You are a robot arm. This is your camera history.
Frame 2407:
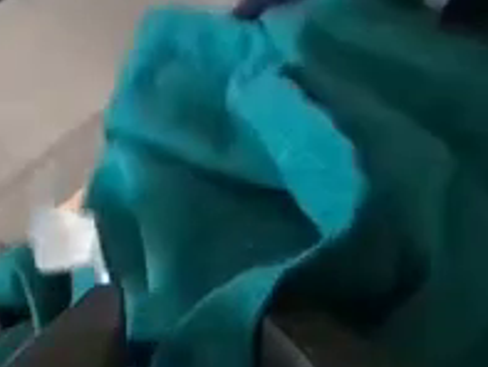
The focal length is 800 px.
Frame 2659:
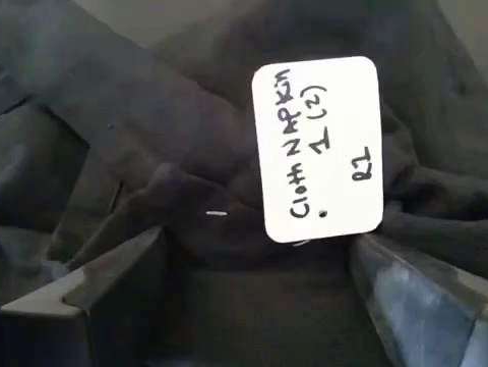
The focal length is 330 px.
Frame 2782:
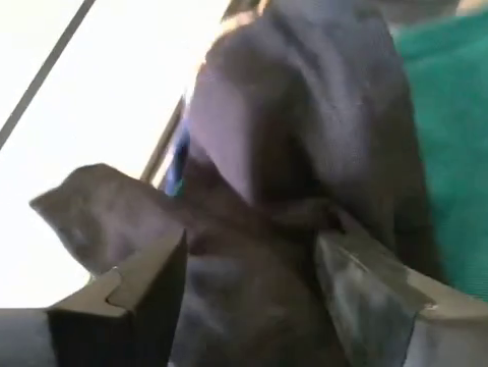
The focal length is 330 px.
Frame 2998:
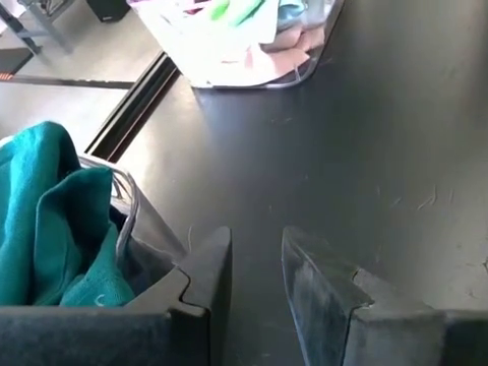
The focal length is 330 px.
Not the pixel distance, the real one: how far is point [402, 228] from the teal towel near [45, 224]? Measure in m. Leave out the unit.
0.20
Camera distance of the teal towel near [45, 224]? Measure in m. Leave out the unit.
0.14
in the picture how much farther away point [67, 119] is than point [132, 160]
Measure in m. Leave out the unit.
1.91
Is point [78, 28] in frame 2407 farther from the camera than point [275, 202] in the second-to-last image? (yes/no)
Yes.
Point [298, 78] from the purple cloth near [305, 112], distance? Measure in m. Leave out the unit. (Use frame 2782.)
0.01
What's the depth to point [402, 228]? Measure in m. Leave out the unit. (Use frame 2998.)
0.21
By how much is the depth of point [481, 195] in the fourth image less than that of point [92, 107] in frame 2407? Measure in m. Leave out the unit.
1.40
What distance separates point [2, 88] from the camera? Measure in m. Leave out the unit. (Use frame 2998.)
3.00
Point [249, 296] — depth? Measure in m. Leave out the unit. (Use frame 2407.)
0.10
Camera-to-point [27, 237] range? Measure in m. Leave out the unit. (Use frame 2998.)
0.13
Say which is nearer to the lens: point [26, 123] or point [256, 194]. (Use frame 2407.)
point [256, 194]
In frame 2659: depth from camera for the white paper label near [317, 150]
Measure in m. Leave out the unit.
0.09
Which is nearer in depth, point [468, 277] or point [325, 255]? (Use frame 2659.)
point [468, 277]
